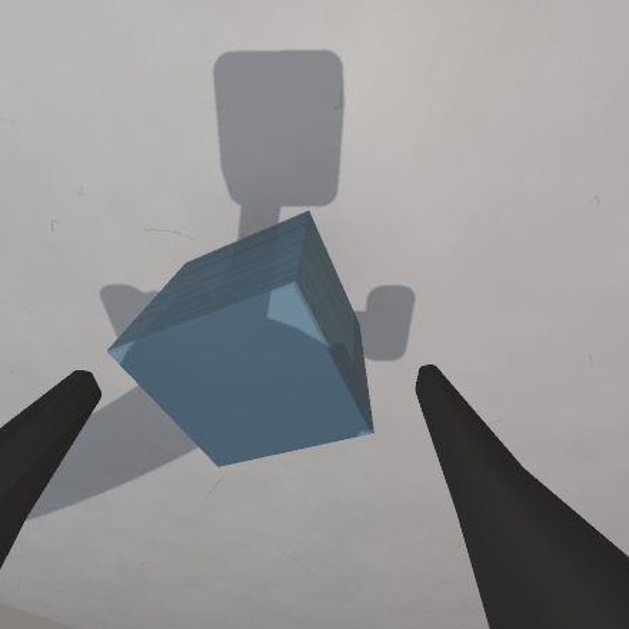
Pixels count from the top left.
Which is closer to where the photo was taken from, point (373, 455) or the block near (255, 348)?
block near (255, 348)
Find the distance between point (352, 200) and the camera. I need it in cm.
12.8
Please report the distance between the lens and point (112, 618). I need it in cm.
46.9
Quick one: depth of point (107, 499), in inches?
11.0
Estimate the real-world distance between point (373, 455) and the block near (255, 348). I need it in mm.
169
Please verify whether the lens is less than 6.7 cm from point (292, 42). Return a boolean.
False
